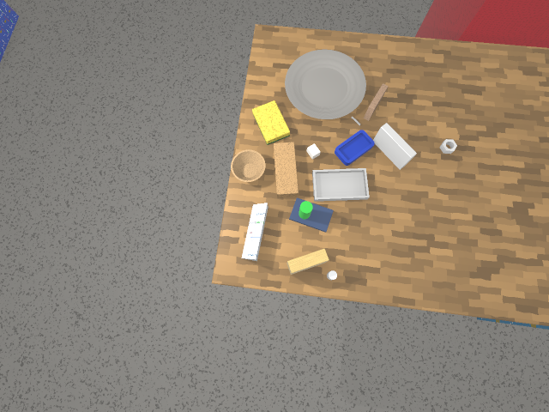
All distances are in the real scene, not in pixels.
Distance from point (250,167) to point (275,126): 0.126 meters
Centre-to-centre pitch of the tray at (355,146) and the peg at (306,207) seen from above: 0.221 meters
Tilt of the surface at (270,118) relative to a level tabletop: 0 degrees
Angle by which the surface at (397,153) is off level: 90 degrees
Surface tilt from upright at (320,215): 90 degrees
